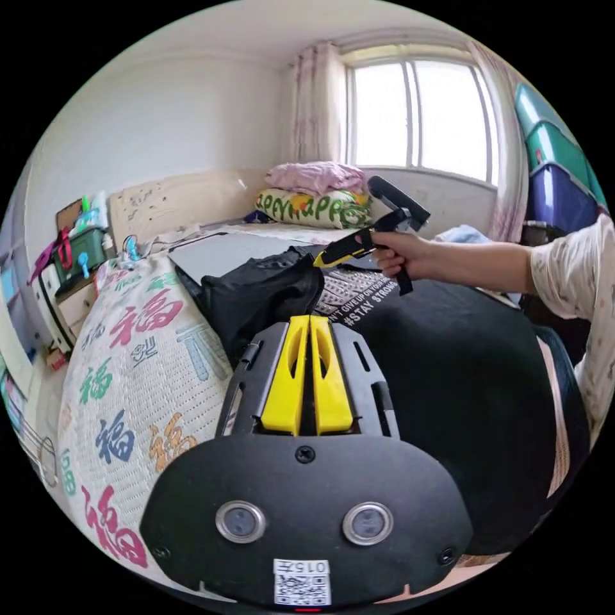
- How far off is the spot at 349,281 from whoever took this picture? Roughly is fine. Reply in plain English.
- The spot at 349,281 is at a depth of 536 millimeters.
- Is the spot at 207,329 further away from the camera than the spot at 439,347?
- Yes.
- Is the spot at 385,161 nearer than 3000 millimeters to the camera or not?
- Yes.
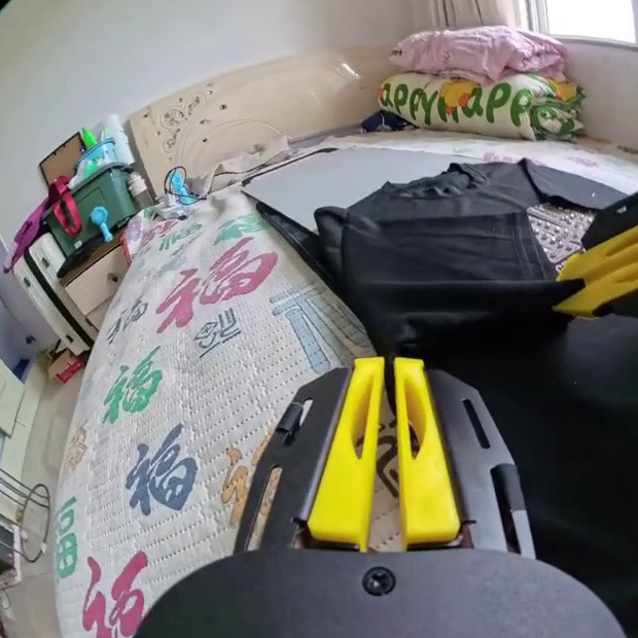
- How far off is the spot at 327,315 from whoever took this picture? Roughly is fine. Reply in plain English.
- The spot at 327,315 is at a depth of 385 millimeters.
- Is the spot at 278,206 further away from the camera than the spot at 357,223?
- Yes.
- Is the spot at 152,365 nearer than 200 millimeters to the camera or not?
- No.
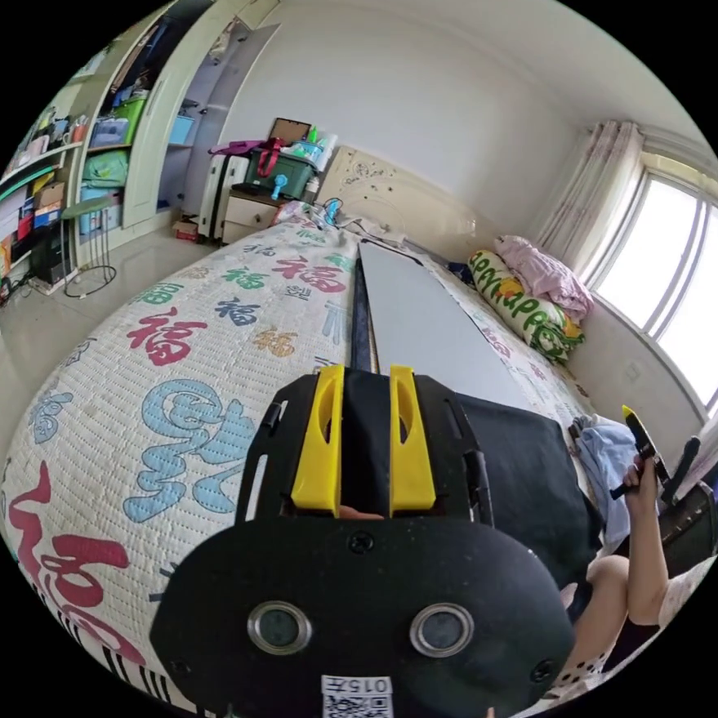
- How far off is the spot at 251,186 from whoever took this picture? Roughly is fine. Reply in plain English.
- The spot at 251,186 is at a depth of 1750 millimeters.
- Is the spot at 180,501 further away from the camera than the spot at 285,285?
- No.
- Is the spot at 457,281 nearer than 5000 millimeters to the camera or not?
- Yes.
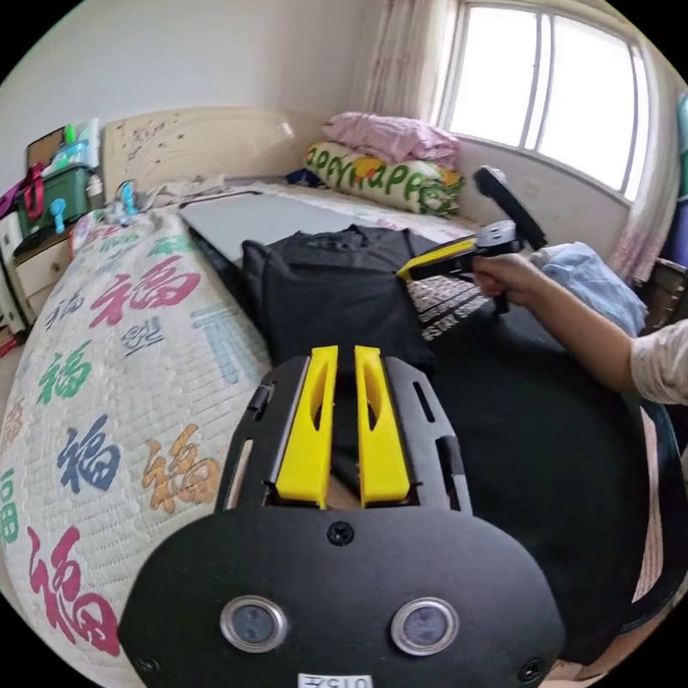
- How far off is the spot at 244,350 from whoever took this picture? Roughly is fine. Reply in plain English.
- The spot at 244,350 is at a depth of 340 millimeters.
- Is the spot at 232,187 further away from the camera than the spot at 462,301?
- Yes.
- Is the spot at 483,443 nearer than 460 millimeters to the camera or not?
- Yes.
